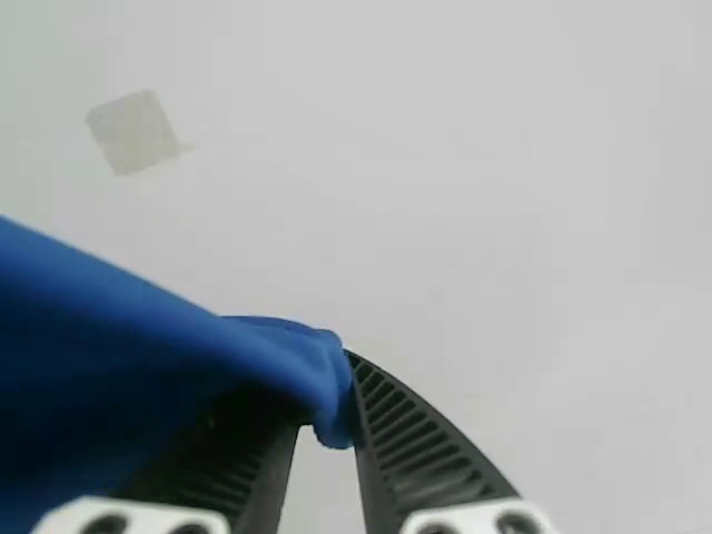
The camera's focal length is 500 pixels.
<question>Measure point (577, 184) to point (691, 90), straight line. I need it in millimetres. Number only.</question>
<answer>132</answer>
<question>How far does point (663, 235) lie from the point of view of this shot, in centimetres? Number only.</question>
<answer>46.4</answer>
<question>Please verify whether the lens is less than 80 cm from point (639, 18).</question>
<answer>yes</answer>
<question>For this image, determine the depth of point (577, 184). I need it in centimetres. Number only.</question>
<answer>45.7</answer>
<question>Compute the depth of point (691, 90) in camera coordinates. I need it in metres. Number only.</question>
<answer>0.454</answer>
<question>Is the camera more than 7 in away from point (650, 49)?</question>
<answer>yes</answer>
